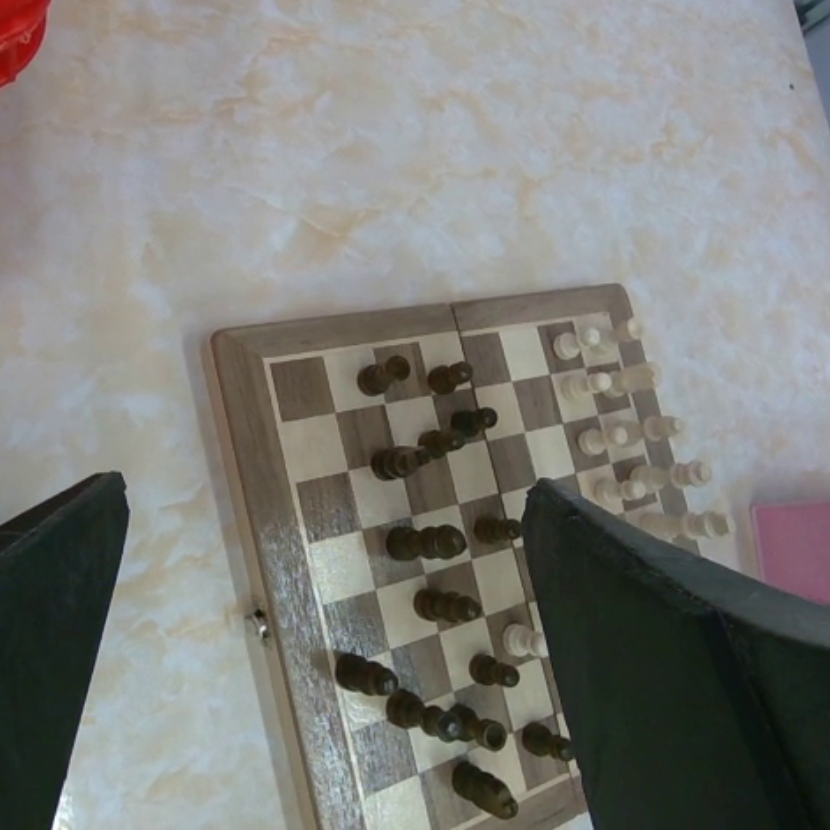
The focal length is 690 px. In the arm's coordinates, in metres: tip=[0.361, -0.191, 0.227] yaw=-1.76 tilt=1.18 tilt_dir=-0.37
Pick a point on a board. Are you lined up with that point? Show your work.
Board: pixel (300, 434)
Where the gripper would land, going straight down: (154, 552)
Offset right in the picture ≈ 0.065 m
Offset up in the picture ≈ 0.059 m
Picture right, in the arm's axes = (cos(yaw), sin(yaw)) = (cos(-1.76), sin(-1.76)) = (-0.188, -0.982)
Picture up, in the arm's axes = (-sin(yaw), cos(yaw)) = (0.982, -0.188)
Move = offset right * picture right + offset up * picture up = 0.065 * (-0.188, -0.982) + 0.059 * (0.982, -0.188) = (0.046, -0.075) m
Target = tip + move = (0.361, -0.191) + (0.046, -0.075) = (0.407, -0.266) m
Distance to move = sqrt(0.046^2 + (-0.075)^2) = 0.088 m
Lined up (within 0.02 m)? 0.088 >= 0.02, so no
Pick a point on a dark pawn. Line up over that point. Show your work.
Dark pawn: pixel (374, 379)
Where the gripper would land, going straight down: (154, 552)
Offset right in the picture ≈ 0.100 m
Offset up in the picture ≈ 0.088 m
Picture right, in the arm's axes = (cos(yaw), sin(yaw)) = (cos(-1.76), sin(-1.76)) = (-0.188, -0.982)
Picture up, in the arm's axes = (-sin(yaw), cos(yaw)) = (0.982, -0.188)
Move = offset right * picture right + offset up * picture up = 0.100 * (-0.188, -0.982) + 0.088 * (0.982, -0.188) = (0.068, -0.115) m
Target = tip + move = (0.361, -0.191) + (0.068, -0.115) = (0.429, -0.306) m
Distance to move = sqrt(0.068^2 + (-0.115)^2) = 0.134 m
Lined up to begin with (within 0.02 m)? 0.134 >= 0.02, so no
